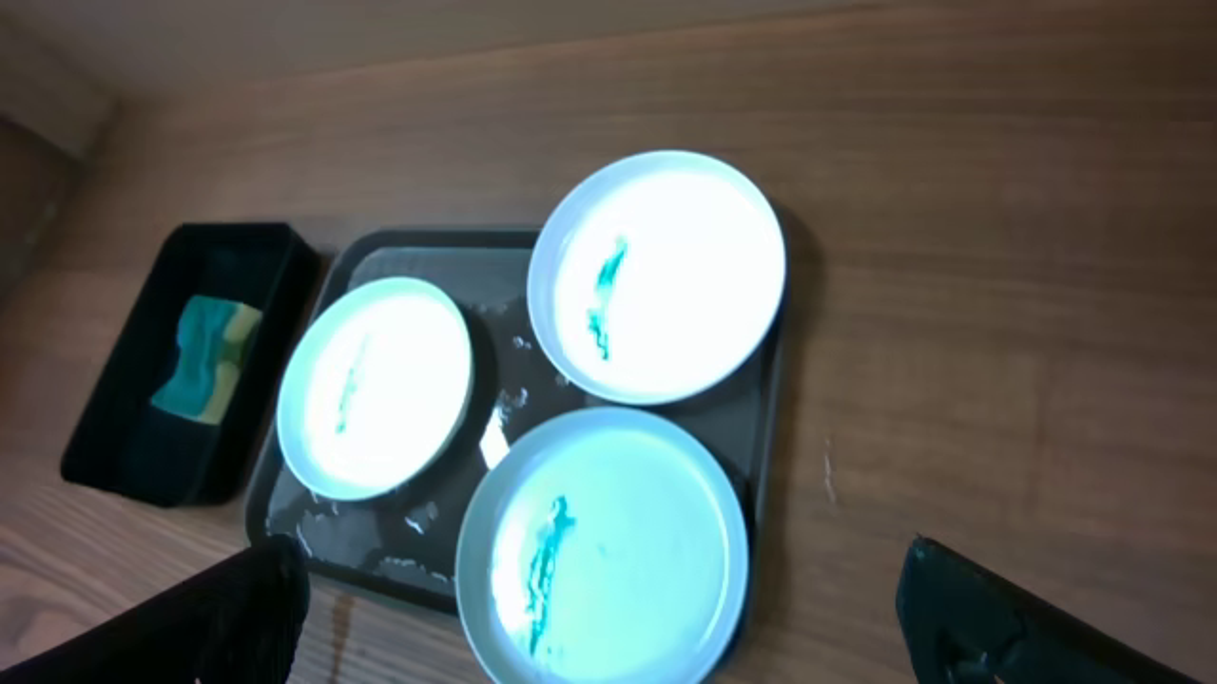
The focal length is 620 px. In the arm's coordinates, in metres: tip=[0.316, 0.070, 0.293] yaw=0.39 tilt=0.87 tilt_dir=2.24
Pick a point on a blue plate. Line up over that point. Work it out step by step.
Blue plate: pixel (628, 513)
Going straight down, the gripper lands at: (762, 590)
Gap right in the picture ~ -0.079 m
Gap up in the picture ~ 0.045 m
Picture right, in the arm's axes = (cos(yaw), sin(yaw)) = (cos(0.39), sin(0.39)) = (0.925, 0.380)
Picture up, in the arm's axes = (-sin(yaw), cos(yaw)) = (-0.380, 0.925)
Move = gap right * picture right + gap up * picture up = -0.079 * (0.925, 0.380) + 0.045 * (-0.380, 0.925) = (-0.090, 0.012) m
Target = tip + move = (0.316, 0.070) + (-0.090, 0.012) = (0.226, 0.082) m
Distance to move = sqrt((-0.090)**2 + 0.012**2) = 0.091 m
Lined up before the move (within 0.02 m)? 0.091 >= 0.02, so no
